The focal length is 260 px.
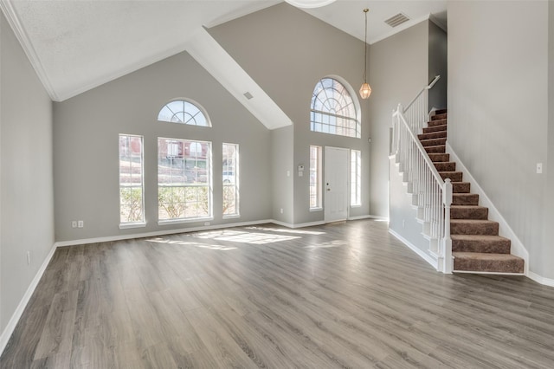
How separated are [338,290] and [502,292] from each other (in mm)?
1830

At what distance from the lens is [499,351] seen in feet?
6.38

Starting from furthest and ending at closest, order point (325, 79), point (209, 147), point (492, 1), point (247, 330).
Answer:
1. point (325, 79)
2. point (209, 147)
3. point (492, 1)
4. point (247, 330)

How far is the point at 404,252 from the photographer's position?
4516 millimetres

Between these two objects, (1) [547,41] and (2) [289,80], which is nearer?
(1) [547,41]

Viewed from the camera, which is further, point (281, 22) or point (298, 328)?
point (281, 22)

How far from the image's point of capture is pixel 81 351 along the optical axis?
195cm

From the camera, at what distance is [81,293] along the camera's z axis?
9.73 ft

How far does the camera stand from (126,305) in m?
2.67

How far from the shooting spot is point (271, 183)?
7.50m

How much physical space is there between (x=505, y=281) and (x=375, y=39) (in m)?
7.72

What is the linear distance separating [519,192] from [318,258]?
295cm

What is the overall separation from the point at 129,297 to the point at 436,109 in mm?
8036

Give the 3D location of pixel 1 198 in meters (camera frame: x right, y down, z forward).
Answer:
(-2.20, 0.11, 2.11)

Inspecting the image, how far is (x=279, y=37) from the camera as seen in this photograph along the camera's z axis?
6.46 meters

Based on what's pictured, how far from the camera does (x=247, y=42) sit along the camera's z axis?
5.95 meters

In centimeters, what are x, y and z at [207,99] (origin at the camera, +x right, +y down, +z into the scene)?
(-168, -205, 637)

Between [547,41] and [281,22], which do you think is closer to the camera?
[547,41]

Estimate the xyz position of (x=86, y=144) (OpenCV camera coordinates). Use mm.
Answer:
(-3618, -763, 5020)

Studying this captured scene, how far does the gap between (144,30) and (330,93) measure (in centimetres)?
539

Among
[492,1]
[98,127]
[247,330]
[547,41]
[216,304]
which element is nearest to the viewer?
[247,330]

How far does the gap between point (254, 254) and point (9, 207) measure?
3.04 metres

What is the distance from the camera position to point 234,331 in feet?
7.23
